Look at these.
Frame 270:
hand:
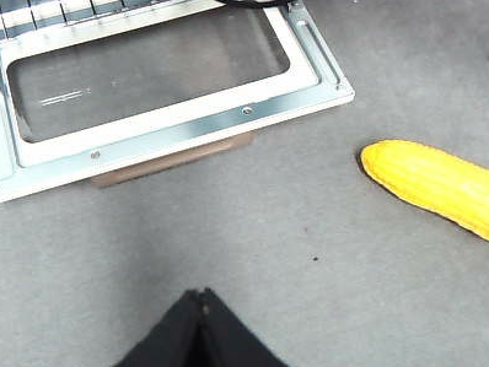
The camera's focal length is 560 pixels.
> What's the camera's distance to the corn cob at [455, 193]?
Approximately 16.6 in
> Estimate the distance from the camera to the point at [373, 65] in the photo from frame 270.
Approximately 20.3 in
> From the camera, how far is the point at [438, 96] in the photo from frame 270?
Approximately 19.8 in
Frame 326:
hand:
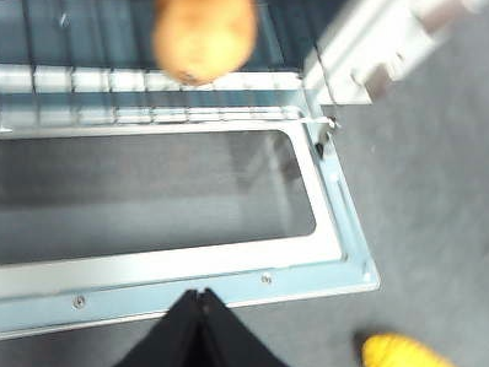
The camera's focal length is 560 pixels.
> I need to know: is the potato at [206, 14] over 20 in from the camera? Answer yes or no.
No
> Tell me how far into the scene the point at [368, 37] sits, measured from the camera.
Approximately 15.6 in
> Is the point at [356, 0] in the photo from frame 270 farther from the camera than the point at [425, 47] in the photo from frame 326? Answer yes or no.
Yes
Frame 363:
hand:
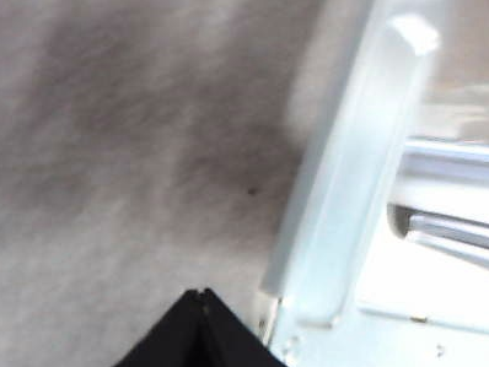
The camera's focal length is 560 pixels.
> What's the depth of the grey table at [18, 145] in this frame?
Approximately 5.1 in
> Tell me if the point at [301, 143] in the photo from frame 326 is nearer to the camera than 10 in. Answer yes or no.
No
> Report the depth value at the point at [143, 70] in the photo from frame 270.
Approximately 19.9 in
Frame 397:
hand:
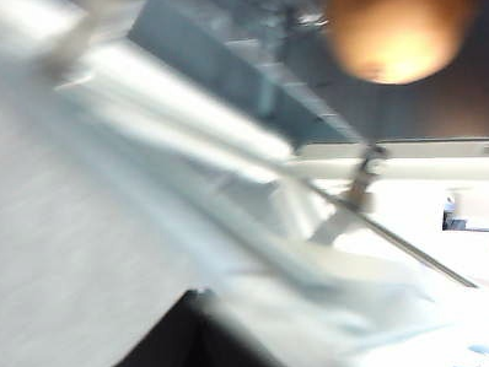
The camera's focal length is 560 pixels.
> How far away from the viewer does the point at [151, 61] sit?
Approximately 11.6 in
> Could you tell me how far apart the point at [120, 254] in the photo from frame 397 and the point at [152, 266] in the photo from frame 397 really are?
Approximately 1.2 in
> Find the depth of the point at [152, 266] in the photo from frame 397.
Approximately 12.8 in
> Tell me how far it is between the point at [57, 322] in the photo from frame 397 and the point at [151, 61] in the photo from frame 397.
Approximately 5.6 in
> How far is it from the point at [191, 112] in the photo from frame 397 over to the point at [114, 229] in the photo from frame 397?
Approximately 3.3 in
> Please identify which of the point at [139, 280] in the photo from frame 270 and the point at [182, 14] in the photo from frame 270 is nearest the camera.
The point at [139, 280] in the photo from frame 270
